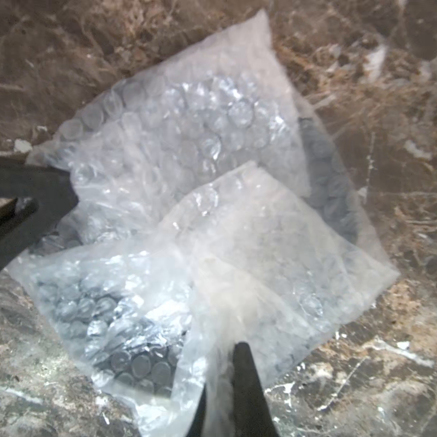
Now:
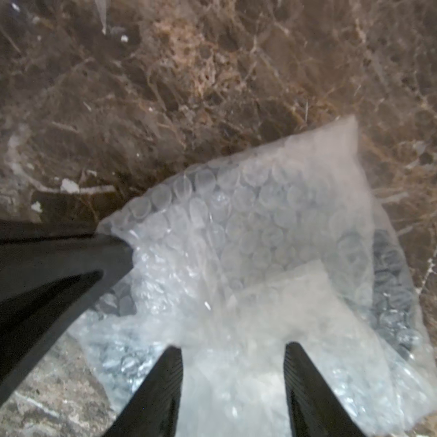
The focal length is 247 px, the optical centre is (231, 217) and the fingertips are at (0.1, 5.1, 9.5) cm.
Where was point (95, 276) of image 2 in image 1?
[30, 211]
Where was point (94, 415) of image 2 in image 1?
[78, 393]
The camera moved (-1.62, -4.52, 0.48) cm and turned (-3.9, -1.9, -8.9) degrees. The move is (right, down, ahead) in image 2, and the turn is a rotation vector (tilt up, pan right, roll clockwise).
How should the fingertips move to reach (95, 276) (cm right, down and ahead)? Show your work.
In image 1: (30, 211)
Lens distortion: small
Corrected for the turn = (30, 211) rotated by (3.9, 1.9, 8.9) degrees = (46, 165)
Shift in y = 165 - 276 = -111 px
Pixels from centre = 165 - 217 = -52 px
Depth = (focal length × move down - pixels from centre × move ahead) / shift = (247 × (-4.52) - (-52) × 0.48) / (-111) = (-1116.44 - (-24.96)) / (-111) = -1091.48 / (-111) = 9.8 cm
Right of the camera ≈ -5.4 cm
Down from the camera ≈ 2.2 cm
Offset = (right, down, depth) - fingertips = (-5.4, 2.2, 9.8) - (0.1, 5.1, 9.5) = (-5.5, -2.9, 0.3) cm
Between the fingers? no
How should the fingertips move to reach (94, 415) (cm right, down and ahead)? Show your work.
In image 1: (78, 393)
Lens distortion: small
Corrected for the turn = (78, 393) rotated by (3.9, 1.9, 8.9) degrees = (73, 342)
Shift in y = 342 - 415 = -73 px
Pixels from centre = 342 - 217 = 125 px
Depth = (focal length × move down - pixels from centre × move ahead) / shift = (247 × (-4.52) - 125 × 0.48) / (-73) = (-1116.44 - 60) / (-73) = -1176.44 / (-73) = 16.1 cm
Right of the camera ≈ -9.0 cm
Down from the camera ≈ 12.0 cm
Offset = (right, down, depth) - fingertips = (-9.0, 12.0, 16.1) - (0.1, 5.1, 9.5) = (-9.1, 6.9, 6.6) cm
Between the fingers? no
